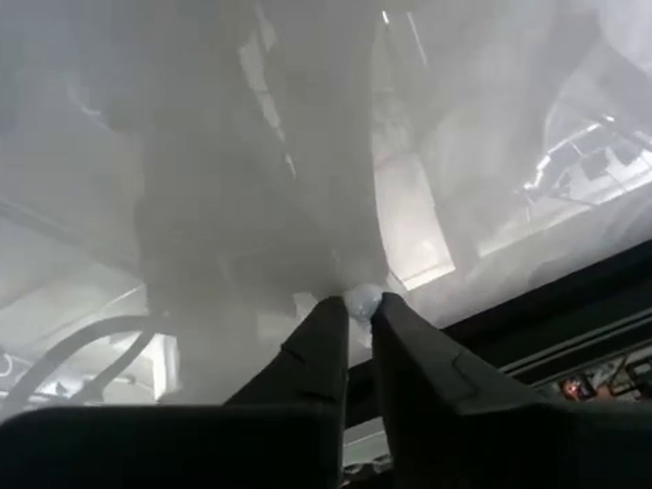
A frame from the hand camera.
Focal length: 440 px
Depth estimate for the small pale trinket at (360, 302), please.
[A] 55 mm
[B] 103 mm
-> B
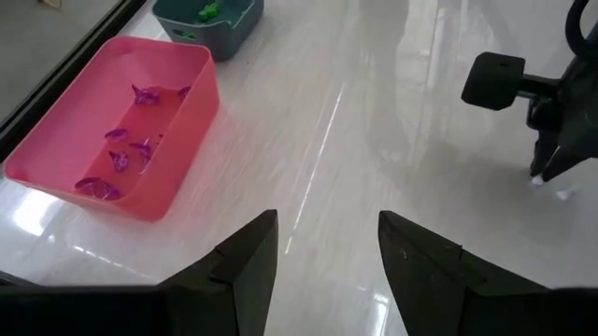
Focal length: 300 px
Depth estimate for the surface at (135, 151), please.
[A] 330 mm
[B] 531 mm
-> A
